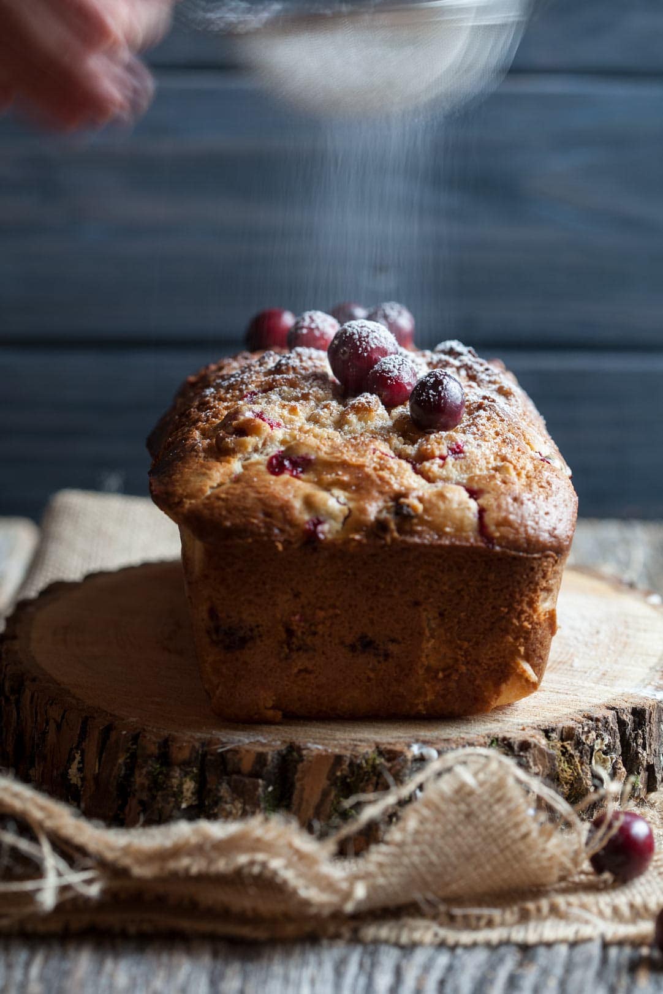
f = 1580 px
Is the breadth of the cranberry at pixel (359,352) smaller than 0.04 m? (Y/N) Y
